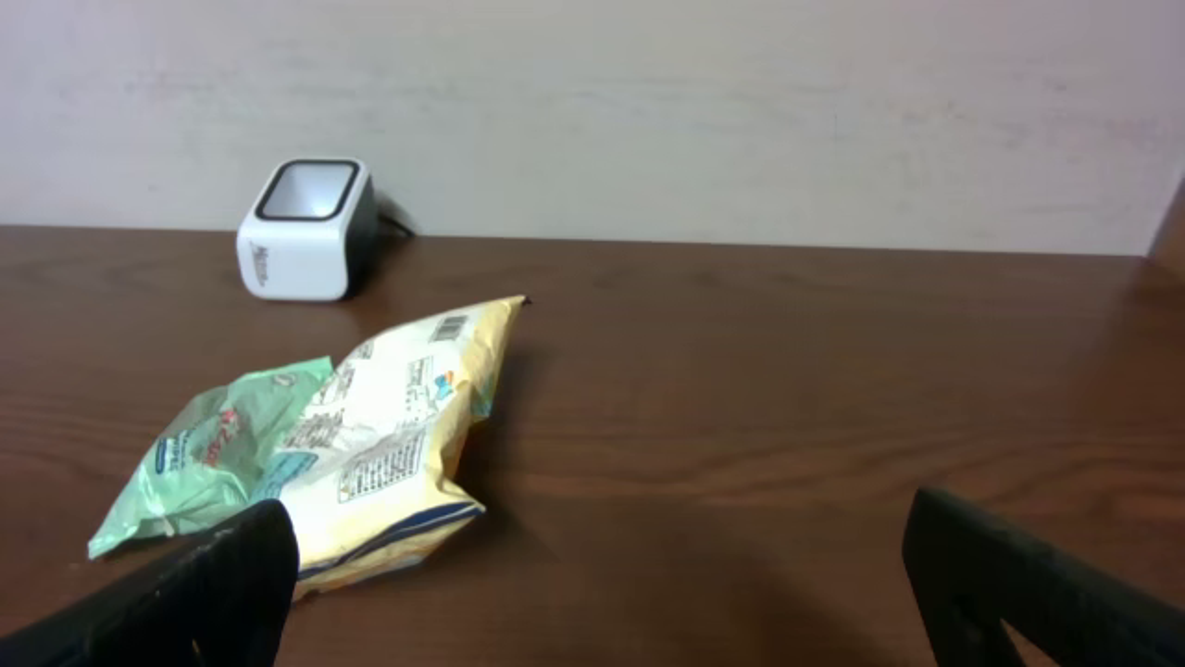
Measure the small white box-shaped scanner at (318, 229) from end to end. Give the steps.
Real span ≈ 10.6 cm
Edges: (239, 229), (374, 229)
Span in pixels = 374 − 239 = 135 px
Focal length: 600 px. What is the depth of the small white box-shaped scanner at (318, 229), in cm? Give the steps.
Depth = focal length × real span / span in pixels = 600 × 10.6 / 135 = 47.1 cm
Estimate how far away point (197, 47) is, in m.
0.53
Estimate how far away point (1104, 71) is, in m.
0.52
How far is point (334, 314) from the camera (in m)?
0.48
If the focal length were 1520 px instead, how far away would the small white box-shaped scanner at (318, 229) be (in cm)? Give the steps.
Depth = focal length × real span / span in pixels = 1520 × 10.6 / 135 = 119.3 cm
